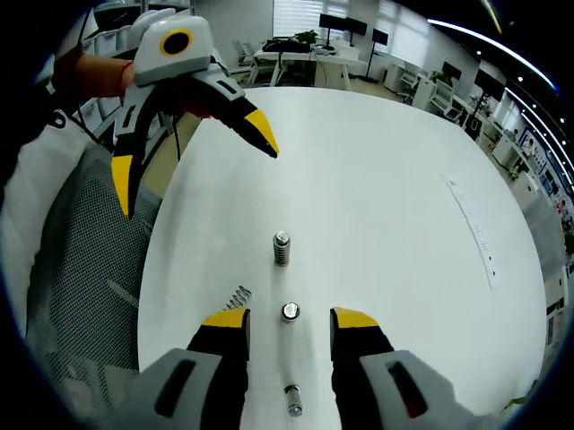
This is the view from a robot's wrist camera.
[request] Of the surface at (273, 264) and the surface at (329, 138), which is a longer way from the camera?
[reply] surface at (329, 138)
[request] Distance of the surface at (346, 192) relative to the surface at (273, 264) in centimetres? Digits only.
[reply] 15.6
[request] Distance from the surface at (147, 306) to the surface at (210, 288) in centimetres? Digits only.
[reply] 9.7
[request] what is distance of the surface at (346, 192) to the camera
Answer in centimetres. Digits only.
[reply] 28.0
